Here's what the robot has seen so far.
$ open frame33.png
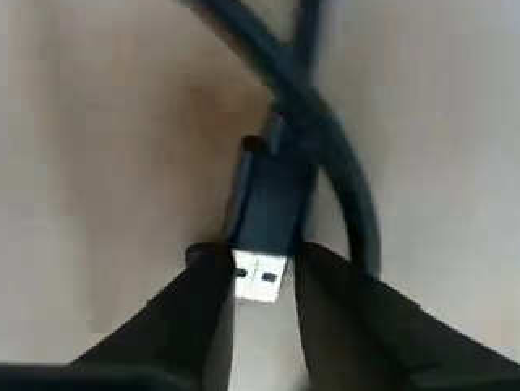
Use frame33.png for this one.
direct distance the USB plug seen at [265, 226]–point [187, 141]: 0.023 m
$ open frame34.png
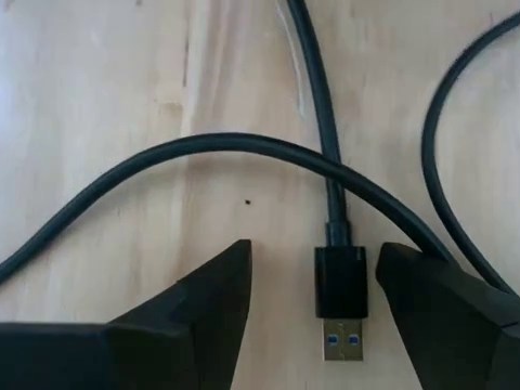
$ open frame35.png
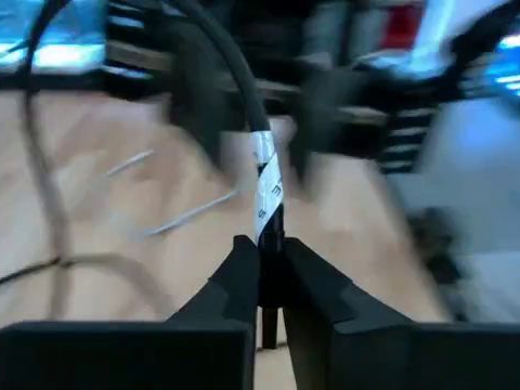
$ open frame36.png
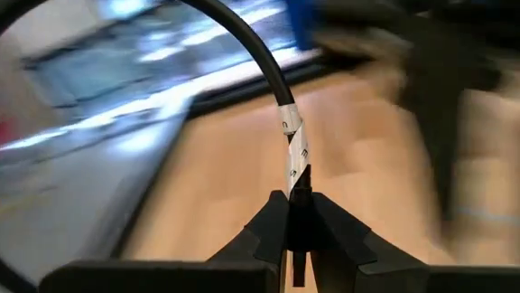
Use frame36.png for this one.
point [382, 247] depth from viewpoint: 0.063 m
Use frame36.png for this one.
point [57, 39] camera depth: 2.850 m
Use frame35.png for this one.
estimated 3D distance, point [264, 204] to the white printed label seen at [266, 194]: 0.003 m
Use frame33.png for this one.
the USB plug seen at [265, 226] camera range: 0.105 m
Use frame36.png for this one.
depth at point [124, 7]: 2.855 m
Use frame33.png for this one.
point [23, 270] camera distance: 0.111 m
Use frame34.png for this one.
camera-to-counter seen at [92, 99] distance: 0.141 m
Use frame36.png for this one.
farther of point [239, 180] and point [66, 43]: point [66, 43]
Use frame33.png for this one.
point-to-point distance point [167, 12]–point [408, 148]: 0.052 m
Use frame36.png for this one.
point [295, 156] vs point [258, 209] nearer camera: point [295, 156]
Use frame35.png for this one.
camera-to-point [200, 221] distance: 0.446 m
